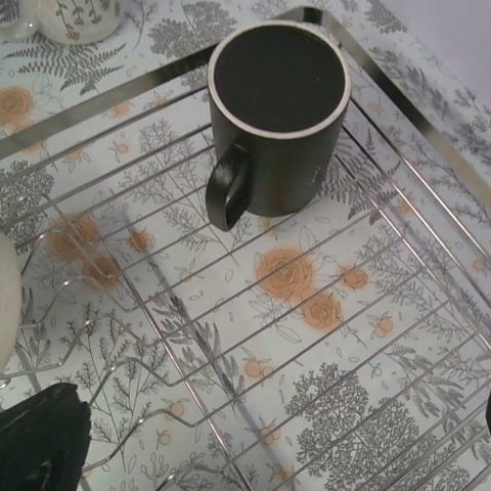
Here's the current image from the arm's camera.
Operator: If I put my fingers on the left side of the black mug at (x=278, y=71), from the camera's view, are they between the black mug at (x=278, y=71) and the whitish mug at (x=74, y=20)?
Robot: Yes.
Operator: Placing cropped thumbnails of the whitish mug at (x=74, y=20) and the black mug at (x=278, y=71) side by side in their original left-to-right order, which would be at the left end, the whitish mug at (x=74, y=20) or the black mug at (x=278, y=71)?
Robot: The whitish mug.
